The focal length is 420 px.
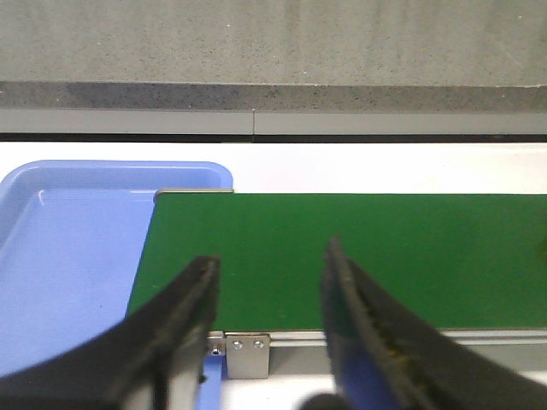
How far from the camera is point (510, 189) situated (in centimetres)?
53.9

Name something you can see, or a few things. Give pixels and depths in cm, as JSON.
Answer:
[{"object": "belt", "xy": [359, 251], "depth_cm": 37.4}]

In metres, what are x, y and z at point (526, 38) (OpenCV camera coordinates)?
(0.395, -0.230, 0.660)

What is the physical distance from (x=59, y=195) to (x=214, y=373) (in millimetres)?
303

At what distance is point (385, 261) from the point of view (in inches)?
14.43

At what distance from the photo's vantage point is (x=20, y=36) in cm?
62.1

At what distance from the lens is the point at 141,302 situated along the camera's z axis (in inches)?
12.93

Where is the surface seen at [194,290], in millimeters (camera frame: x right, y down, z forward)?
(-18, 24, 96)

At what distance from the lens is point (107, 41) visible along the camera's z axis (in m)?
0.617

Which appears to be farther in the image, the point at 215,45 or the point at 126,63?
the point at 215,45

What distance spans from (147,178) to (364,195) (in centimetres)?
26.0

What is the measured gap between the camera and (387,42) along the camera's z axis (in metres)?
0.644

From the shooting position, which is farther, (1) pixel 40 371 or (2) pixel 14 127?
(2) pixel 14 127

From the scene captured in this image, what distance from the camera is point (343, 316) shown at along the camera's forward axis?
96 mm

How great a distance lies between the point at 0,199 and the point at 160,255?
0.730 ft

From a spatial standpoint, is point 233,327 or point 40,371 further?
point 233,327

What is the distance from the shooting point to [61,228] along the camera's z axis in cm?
46.4

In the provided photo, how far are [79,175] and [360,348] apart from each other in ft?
1.604
